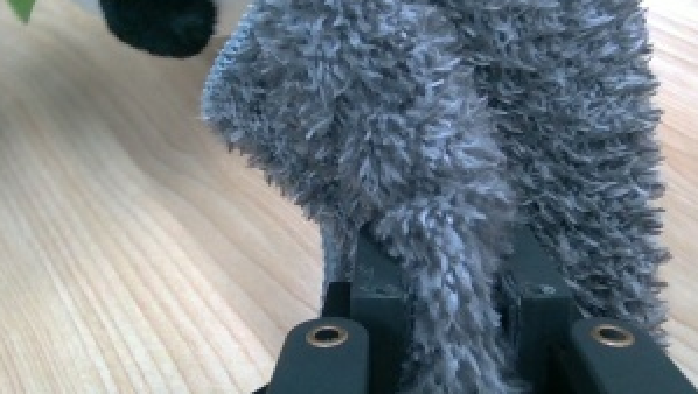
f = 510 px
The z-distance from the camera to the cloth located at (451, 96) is 8 centimeters.
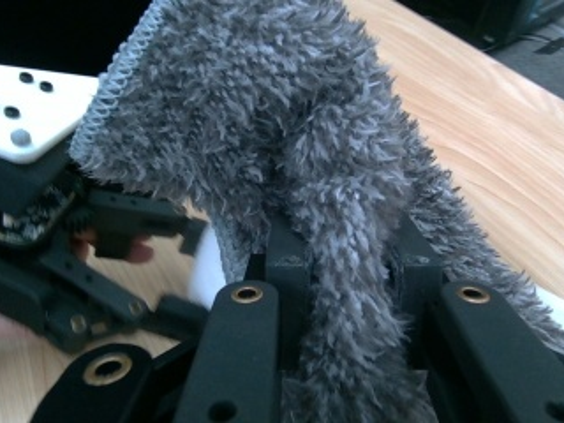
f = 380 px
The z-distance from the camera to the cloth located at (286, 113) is 9 centimeters.
